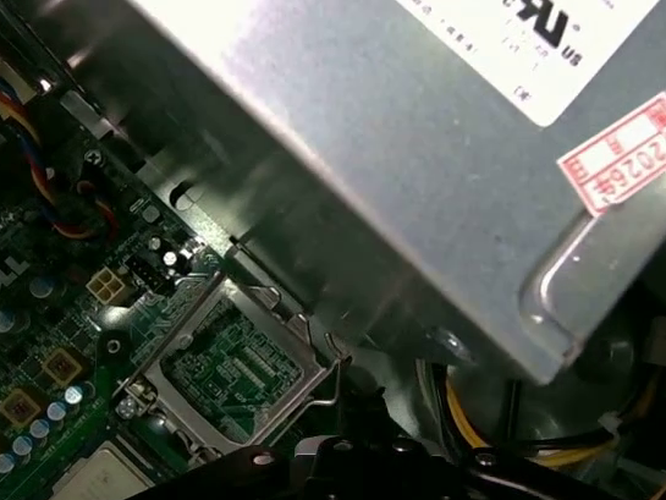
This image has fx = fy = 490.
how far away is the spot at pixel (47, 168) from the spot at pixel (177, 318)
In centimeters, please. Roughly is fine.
7
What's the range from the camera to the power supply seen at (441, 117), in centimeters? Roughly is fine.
5
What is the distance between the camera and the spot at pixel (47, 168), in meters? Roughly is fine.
0.18
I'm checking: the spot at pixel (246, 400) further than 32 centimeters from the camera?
No
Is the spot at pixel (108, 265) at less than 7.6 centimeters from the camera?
No
